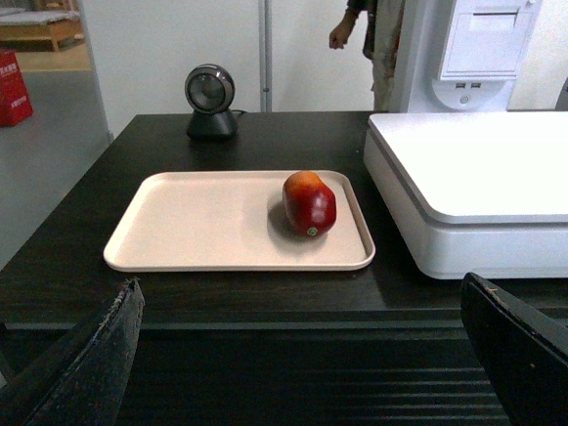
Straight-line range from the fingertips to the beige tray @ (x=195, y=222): 16.4 inches.
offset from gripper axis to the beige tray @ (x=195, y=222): Left: 3.8 inches / down: 8.2 inches.
